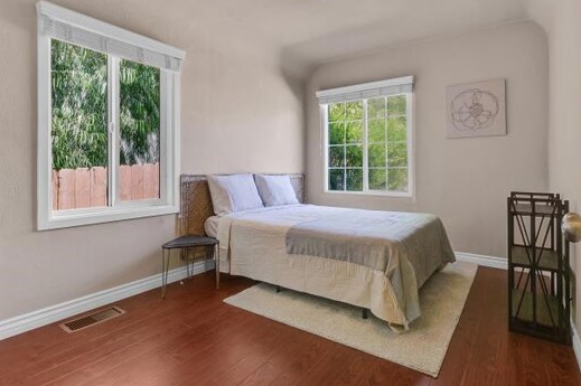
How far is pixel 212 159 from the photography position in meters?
3.39

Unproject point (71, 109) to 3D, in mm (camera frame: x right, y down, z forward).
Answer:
(-1659, -645, 2463)

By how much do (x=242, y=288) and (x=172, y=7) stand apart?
2559 millimetres

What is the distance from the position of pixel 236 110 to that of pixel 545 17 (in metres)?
3.07

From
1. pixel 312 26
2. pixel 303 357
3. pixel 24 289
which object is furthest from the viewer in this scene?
pixel 312 26

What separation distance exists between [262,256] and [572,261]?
2.19m

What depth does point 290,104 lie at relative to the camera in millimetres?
4372

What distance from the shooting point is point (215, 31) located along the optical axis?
3225 mm

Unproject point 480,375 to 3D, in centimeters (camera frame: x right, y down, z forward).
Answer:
(97, 92, 157)

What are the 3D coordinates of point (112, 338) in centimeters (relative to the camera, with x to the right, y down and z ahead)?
(-110, 90, 208)

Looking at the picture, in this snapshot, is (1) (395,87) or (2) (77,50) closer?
(2) (77,50)

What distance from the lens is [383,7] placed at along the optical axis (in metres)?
2.79

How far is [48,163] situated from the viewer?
7.39ft

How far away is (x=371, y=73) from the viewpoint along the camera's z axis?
155 inches

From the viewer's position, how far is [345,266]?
223 centimetres

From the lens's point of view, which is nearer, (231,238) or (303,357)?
(303,357)

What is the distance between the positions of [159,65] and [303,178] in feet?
8.13

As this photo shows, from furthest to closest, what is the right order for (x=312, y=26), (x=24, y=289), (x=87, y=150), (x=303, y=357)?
1. (x=312, y=26)
2. (x=87, y=150)
3. (x=24, y=289)
4. (x=303, y=357)

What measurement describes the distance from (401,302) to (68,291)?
2.33m

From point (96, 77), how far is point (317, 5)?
200cm

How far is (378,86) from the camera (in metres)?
3.81

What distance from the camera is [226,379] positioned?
164cm

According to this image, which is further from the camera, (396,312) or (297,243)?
(297,243)
